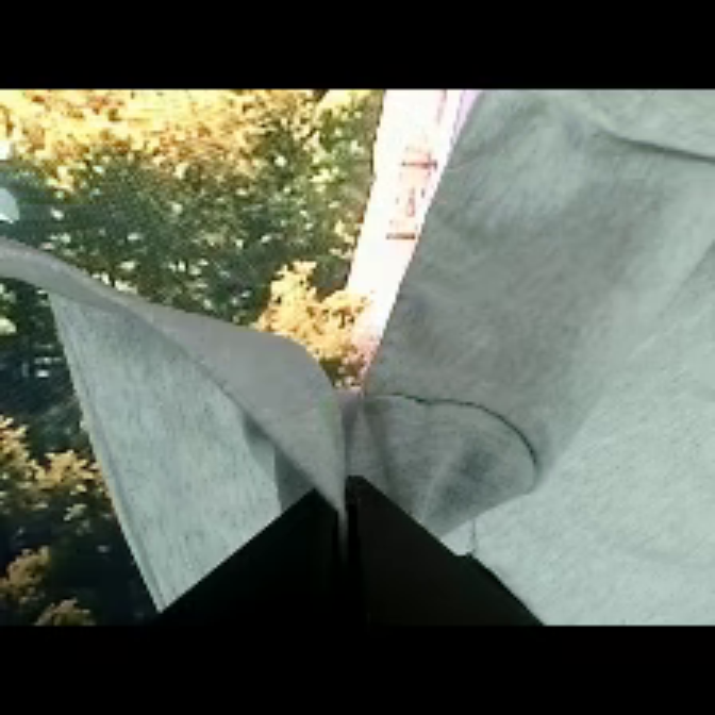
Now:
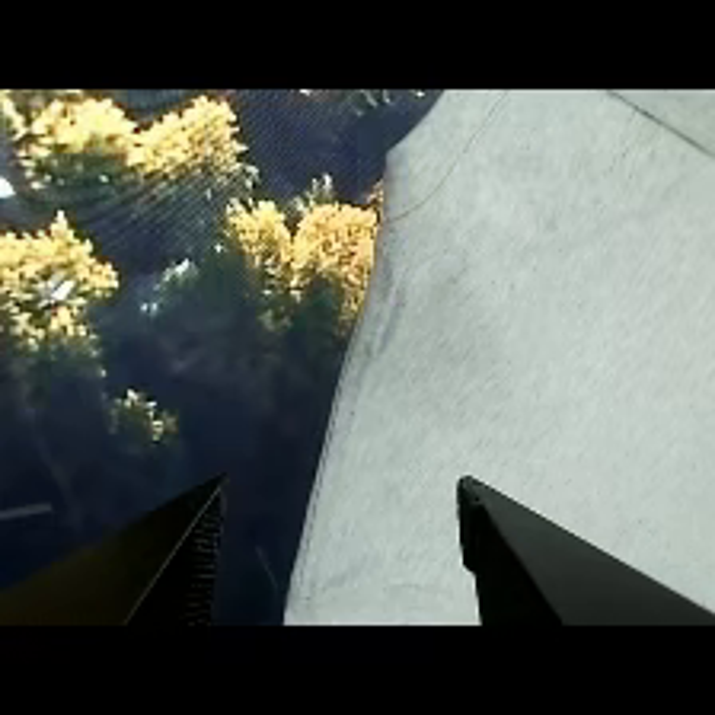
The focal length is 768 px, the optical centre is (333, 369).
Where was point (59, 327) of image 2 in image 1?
out of view
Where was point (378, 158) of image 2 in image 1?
out of view
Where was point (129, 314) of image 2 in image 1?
out of view
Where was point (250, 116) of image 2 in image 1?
out of view
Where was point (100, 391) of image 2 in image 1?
out of view
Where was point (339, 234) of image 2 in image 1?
out of view
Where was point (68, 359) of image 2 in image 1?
out of view
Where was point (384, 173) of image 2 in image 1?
out of view
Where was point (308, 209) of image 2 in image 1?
out of view
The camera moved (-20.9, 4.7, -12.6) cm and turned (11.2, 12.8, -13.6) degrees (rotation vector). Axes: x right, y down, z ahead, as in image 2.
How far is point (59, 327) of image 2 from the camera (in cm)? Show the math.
Same point in image 1: out of view, so can't triangulate
Estimated depth ≈ 27.8 cm
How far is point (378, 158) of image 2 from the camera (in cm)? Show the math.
Same point in image 1: out of view, so can't triangulate
Estimated depth ≈ 29.7 cm
